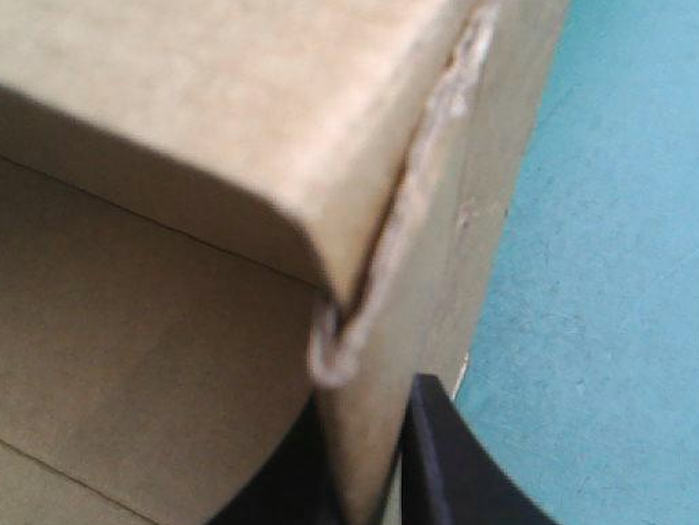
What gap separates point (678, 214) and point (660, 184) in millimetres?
14

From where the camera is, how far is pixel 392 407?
103 millimetres

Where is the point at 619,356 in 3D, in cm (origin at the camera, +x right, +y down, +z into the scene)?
(9.8, 3.4, 24.2)

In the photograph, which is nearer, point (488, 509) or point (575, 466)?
point (488, 509)

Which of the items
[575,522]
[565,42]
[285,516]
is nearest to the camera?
[285,516]

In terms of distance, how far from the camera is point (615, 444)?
0.230m

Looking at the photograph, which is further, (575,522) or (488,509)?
(575,522)

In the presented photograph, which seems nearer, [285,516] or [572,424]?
[285,516]

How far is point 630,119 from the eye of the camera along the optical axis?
0.921 feet

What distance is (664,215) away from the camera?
0.262 meters

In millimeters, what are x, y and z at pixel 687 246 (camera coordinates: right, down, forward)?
(130, -6, 256)

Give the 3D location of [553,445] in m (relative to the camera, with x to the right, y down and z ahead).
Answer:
(0.071, 0.063, 0.232)

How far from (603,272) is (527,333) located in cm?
3.9

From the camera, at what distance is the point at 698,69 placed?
288 millimetres

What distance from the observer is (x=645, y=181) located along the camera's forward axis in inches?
10.57

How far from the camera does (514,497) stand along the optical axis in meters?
0.081

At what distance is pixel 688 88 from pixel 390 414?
25.0 centimetres

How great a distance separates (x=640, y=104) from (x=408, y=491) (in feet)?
0.789

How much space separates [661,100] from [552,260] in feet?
0.298

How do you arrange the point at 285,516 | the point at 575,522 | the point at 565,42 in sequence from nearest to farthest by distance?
1. the point at 285,516
2. the point at 575,522
3. the point at 565,42

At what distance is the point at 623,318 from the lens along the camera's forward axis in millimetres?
247

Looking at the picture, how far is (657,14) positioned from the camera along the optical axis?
0.301 meters

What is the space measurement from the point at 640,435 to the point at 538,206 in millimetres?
93
